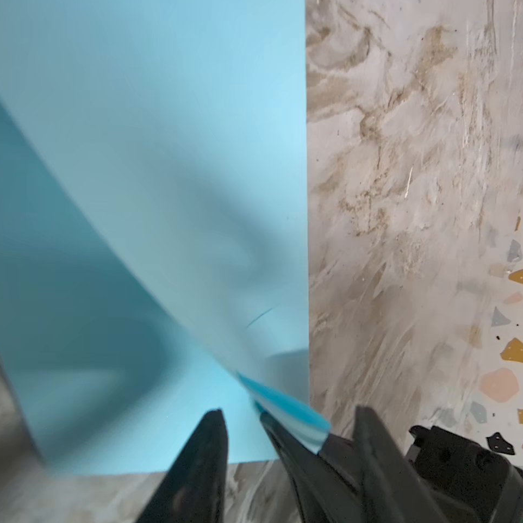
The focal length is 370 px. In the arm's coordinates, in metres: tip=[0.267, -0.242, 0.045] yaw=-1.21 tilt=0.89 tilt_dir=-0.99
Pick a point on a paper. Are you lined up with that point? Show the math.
Paper: pixel (90, 79)
Spot straight below the gripper: (195, 372)
Gap right in the picture ≈ -0.021 m
Gap up in the picture ≈ 0.082 m
Picture right, in the arm's axes = (cos(yaw), sin(yaw)) = (cos(-1.21), sin(-1.21)) = (0.353, -0.936)
Picture up, in the arm's axes = (-sin(yaw), cos(yaw)) = (0.936, 0.353)
Move = gap right * picture right + gap up * picture up = -0.021 * (0.353, -0.936) + 0.082 * (0.936, 0.353) = (0.069, 0.049) m
New position = tip + move = (0.267, -0.242) + (0.069, 0.049) = (0.336, -0.193) m
Distance to move = sqrt(0.069^2 + 0.049^2) = 0.085 m
Lined up (within 0.02 m)? 0.085 >= 0.02, so no
